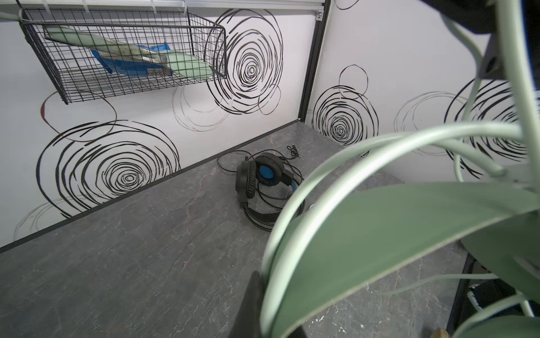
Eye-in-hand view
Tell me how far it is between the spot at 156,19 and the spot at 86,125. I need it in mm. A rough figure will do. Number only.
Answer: 280
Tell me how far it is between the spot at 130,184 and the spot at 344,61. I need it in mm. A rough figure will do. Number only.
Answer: 848
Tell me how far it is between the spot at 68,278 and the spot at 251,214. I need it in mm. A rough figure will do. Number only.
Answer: 395
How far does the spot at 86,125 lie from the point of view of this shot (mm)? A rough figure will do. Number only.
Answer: 442
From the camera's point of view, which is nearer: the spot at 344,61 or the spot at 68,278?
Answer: spot at 68,278
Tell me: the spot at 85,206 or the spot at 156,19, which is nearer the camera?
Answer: spot at 156,19
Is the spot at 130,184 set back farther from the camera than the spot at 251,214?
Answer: yes
